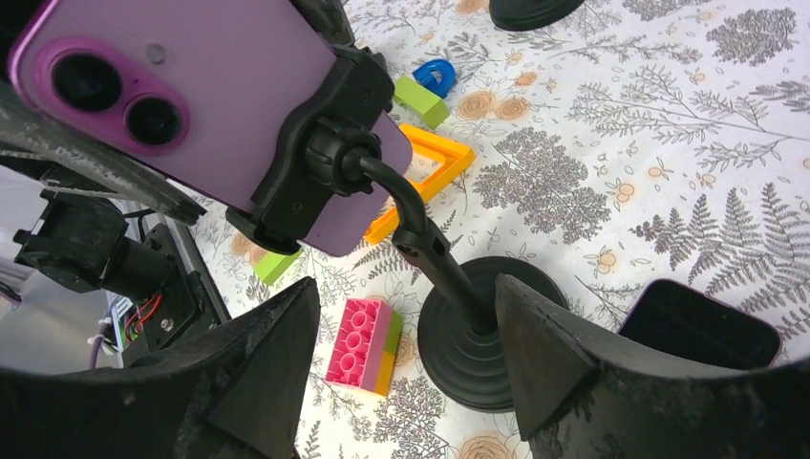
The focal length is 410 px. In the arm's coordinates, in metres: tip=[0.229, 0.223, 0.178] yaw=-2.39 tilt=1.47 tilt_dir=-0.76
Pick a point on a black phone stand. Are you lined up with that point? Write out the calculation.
Black phone stand: at (328, 163)
Spot straight below the gripper: (519, 386)
Gap right in the image ≈ -0.012 m
Gap up in the image ≈ 0.031 m
Image right, in the arm's axes = (cos(yaw), sin(yaw)) = (cos(-2.39), sin(-2.39)) = (-0.731, -0.683)
Image up, in the arm's axes = (-sin(yaw), cos(yaw)) = (0.683, -0.731)
Move = gap right × image right + gap up × image up = -0.012 × (-0.731, -0.683) + 0.031 × (0.683, -0.731) = (0.030, -0.014) m
Target = tip + move = (0.229, 0.223) + (0.030, -0.014) = (0.259, 0.209) m
Length of the move = √(0.030² + (-0.014)²) = 0.033 m
Lined up (within 0.02 m)? 0.033 ≥ 0.02, so no
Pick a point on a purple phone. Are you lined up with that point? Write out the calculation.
Purple phone: at (178, 76)
Spot straight below the gripper: (519, 386)
Gap right in the image ≈ -0.034 m
Gap up in the image ≈ 0.037 m
Image right, in the arm's axes = (cos(yaw), sin(yaw)) = (cos(-2.39), sin(-2.39)) = (-0.731, -0.683)
Image up, in the arm's axes = (-sin(yaw), cos(yaw)) = (0.683, -0.731)
Move = gap right × image right + gap up × image up = -0.034 × (-0.731, -0.683) + 0.037 × (0.683, -0.731) = (0.050, -0.004) m
Target = tip + move = (0.229, 0.223) + (0.050, -0.004) = (0.279, 0.219) m
Length of the move = √(0.050² + (-0.004)²) = 0.050 m
Lined up (within 0.02 m)? 0.050 ≥ 0.02, so no
